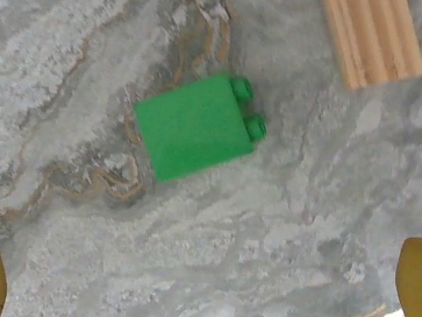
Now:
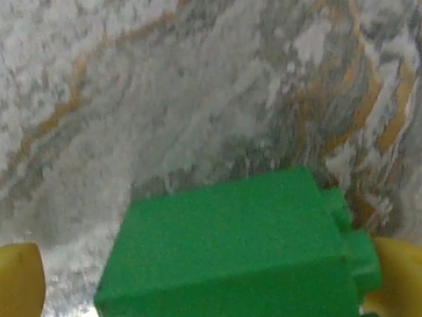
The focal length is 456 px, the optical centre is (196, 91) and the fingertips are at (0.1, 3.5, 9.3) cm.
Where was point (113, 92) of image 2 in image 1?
[100, 50]
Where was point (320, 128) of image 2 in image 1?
[190, 54]
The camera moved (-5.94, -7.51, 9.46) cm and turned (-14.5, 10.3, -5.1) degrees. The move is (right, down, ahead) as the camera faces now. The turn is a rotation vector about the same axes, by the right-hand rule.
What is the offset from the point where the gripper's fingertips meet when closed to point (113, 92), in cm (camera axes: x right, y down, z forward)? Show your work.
Same point in image 1: (100, 50)
Lens distortion: small
Without the rotation = (100, 50) rotated by (14.5, -10.3, 5.1) degrees = (11, -92)
Shift in y = -92 - 92 = -184 px
Pixels from centre = -92 - 91 = -183 px
Depth = (focal length * move down - pixels from centre * move ahead) / shift = (456 * (-7.51) - (-183) * 9.46) / (-184) = (-3424.56 - (-1731.18)) / (-184) = -1693.38 / (-184) = 9.2 cm
Right of the camera = (x - centre x) * depth / focal length = (113 - 196) * 9.2 / 456 = -1.7 cm
Down from the camera = (y - centre y) * depth / focal length = (92 - 91) * 9.2 / 456 = 0.0 cm
Offset = (right, down, depth) - fingertips = (-1.7, 0.0, 9.2) - (0.1, 3.5, 9.3) = (-1.8, -3.5, -0.1) cm
Between the fingers? no
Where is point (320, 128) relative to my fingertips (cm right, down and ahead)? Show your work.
Same point in image 1: (190, 54)
Lens distortion: small
Without the rotation = (190, 54) rotated by (14.5, -10.3, 5.1) degrees = (113, -74)
Shift in x = 113 - 320 = -207 px
Pixels from centre = 113 - 196 = -83 px
Depth = (focal length * move right - pixels from centre * move ahead) / shift = (456 * (-5.94) - (-83) * 9.46) / (-207) = (-2708.64 - (-785.18)) / (-207) = -1923.46 / (-207) = 9.3 cm
Right of the camera = (x - centre x) * depth / focal length = (320 - 196) * 9.3 / 456 = 2.5 cm
Down from the camera = (y - centre y) * depth / focal length = (128 - 91) * 9.3 / 456 = 0.8 cm
Offset = (right, down, depth) - fingertips = (2.5, 0.8, 9.3) - (0.1, 3.5, 9.3) = (2.4, -2.7, 0.0) cm
Between the fingers? no
